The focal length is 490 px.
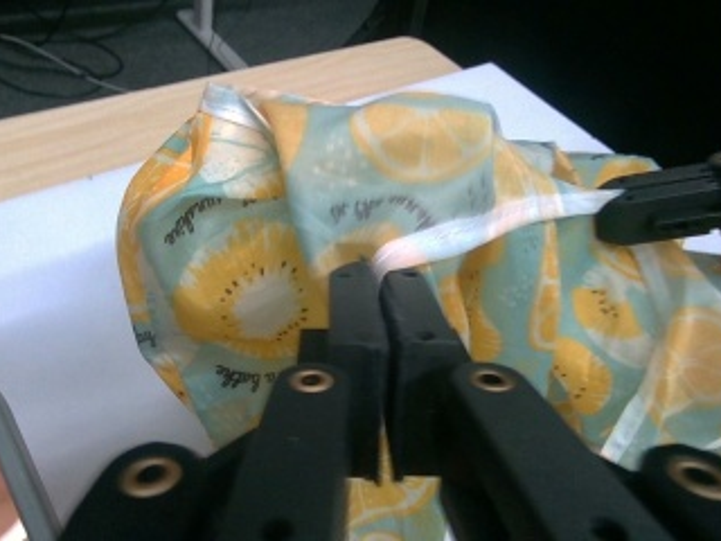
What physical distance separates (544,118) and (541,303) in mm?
354

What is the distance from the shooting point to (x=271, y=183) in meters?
0.128

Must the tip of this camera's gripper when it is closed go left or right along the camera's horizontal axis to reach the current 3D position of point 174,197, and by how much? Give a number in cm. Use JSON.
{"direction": "left", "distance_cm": 4.7}

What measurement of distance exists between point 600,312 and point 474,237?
0.257 ft

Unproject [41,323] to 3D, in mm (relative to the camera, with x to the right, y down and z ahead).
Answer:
(-151, 25, 221)

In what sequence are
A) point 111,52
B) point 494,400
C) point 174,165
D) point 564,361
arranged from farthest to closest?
point 111,52 → point 564,361 → point 174,165 → point 494,400

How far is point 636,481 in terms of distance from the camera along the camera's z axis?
0.057 meters

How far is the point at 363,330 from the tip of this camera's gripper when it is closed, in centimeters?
3.1

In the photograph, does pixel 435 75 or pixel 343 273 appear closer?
pixel 343 273

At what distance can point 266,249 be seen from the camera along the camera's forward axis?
0.125 metres

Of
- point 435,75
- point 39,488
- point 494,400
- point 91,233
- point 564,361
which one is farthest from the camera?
point 435,75

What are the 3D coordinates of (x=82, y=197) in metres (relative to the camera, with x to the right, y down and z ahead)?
(-0.161, -0.042, 0.271)

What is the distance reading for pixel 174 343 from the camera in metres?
0.134

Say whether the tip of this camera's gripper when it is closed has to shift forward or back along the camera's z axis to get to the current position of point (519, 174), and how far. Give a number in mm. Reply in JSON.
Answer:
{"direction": "forward", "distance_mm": 52}

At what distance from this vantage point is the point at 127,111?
35.4 centimetres

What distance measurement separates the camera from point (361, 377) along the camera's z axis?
0.078m

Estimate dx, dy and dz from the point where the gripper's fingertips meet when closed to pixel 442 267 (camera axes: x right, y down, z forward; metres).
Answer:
(0.020, -0.008, 0.021)

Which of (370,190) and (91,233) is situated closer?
(370,190)

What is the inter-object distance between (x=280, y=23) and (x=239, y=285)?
199.1 cm

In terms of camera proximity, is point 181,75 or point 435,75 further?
point 181,75

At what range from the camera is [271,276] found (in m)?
0.126

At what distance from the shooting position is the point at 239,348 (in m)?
0.135

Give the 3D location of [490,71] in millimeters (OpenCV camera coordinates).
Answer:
(127, -198, 494)

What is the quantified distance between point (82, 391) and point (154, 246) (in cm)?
13.0

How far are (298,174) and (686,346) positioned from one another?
0.520ft

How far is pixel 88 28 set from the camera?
1.578 m

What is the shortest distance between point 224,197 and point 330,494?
0.285 ft
